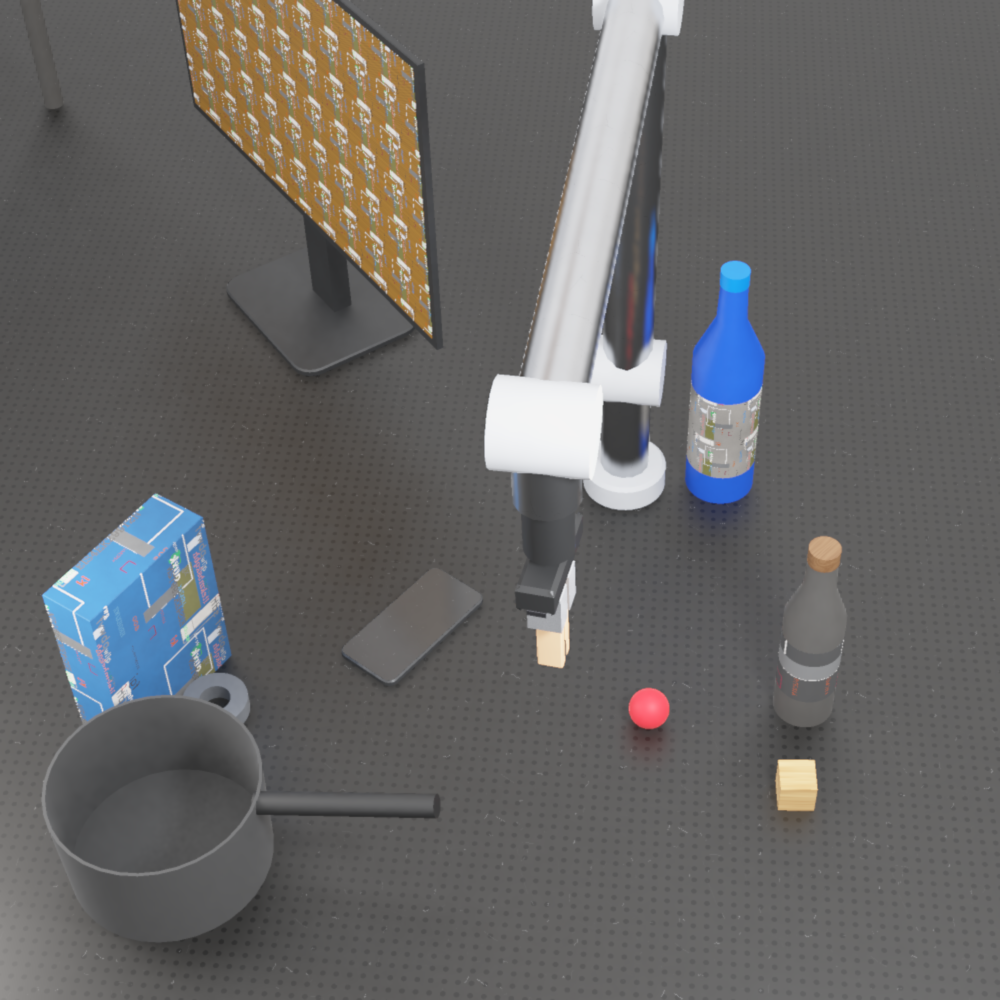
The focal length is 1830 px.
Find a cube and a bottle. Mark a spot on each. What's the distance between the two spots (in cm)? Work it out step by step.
Cube: pixel (796, 785), depth ≈ 174.0 cm
Bottle: pixel (725, 396), depth ≈ 193.4 cm
Difference in the image plane ≈ 38.3 cm
Depth difference = 193.4 - 174.0 = 19.4 cm
Straight-line distance = √(difference in the image plane² + depth difference²) = √(38.3² + 19.4²) = 42.9 cm
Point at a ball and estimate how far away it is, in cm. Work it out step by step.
Pixel: (649, 708)
Edges: (629, 709), (668, 709)
Size in the image = 668 - 629 = 39 px
Physical size ≈ 3.8 cm
Depth = focal length · physical size / size in the image = 1830 · 3.8 / 39 = 178.3 cm
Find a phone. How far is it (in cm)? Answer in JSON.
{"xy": [411, 626], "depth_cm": 192.5}
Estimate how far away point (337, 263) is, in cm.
223.8
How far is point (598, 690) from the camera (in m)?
1.869
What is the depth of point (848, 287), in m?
2.306
